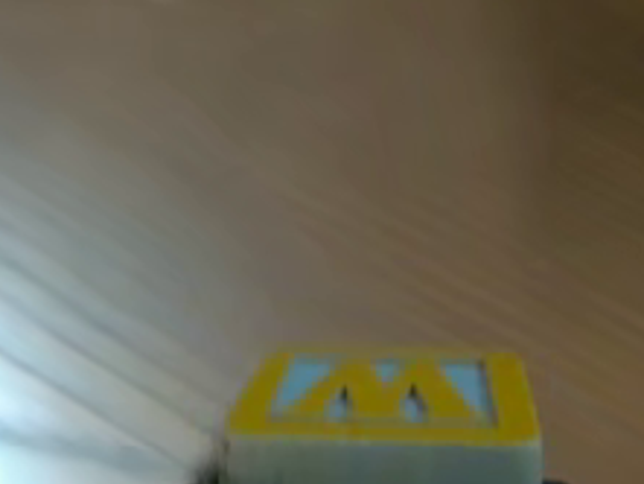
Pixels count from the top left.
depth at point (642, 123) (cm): 26.5
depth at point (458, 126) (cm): 26.2
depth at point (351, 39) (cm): 25.8
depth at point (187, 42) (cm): 25.6
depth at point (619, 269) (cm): 26.9
